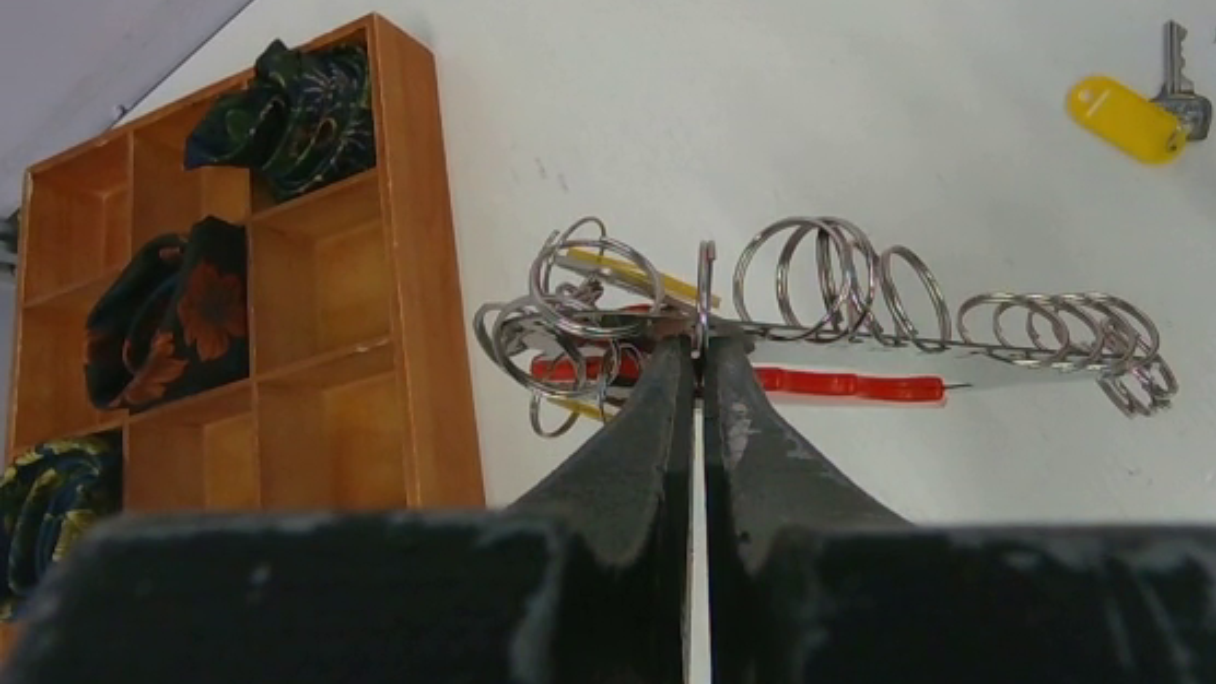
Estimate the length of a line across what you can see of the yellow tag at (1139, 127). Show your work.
Real size ≈ 4.8 cm
Edges: (1072, 88), (1180, 151)
Apparent size = √((1180 − 1072)² + (151 − 88)²) = 125 px
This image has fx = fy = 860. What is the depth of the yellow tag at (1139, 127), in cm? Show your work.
Depth = focal length × real size ÷ apparent size = 860 × 4.8 ÷ 125 = 33.0 cm
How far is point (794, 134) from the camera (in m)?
0.392
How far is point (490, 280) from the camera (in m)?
0.429
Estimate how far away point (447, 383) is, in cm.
39.9
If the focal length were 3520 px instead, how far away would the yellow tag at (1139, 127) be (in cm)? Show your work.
Depth = focal length × real size ÷ apparent size = 3520 × 4.8 ÷ 125 = 135.2 cm
